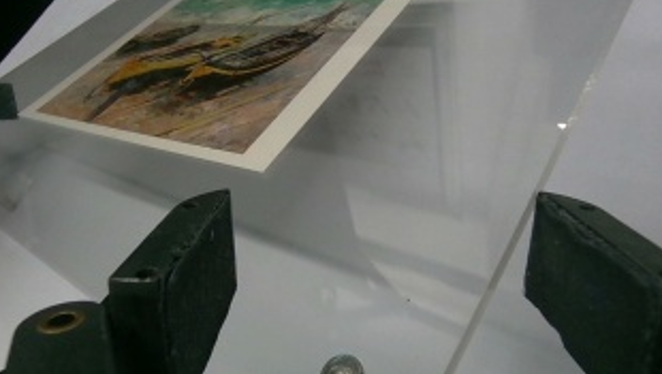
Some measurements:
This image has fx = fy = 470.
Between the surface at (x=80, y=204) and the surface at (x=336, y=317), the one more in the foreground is the surface at (x=336, y=317).
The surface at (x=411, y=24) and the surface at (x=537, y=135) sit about 8.9 centimeters from each other.
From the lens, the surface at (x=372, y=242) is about 16.6 centimeters away.
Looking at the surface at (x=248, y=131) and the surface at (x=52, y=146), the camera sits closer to the surface at (x=248, y=131).
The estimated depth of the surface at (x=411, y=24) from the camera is 21.6 centimeters.
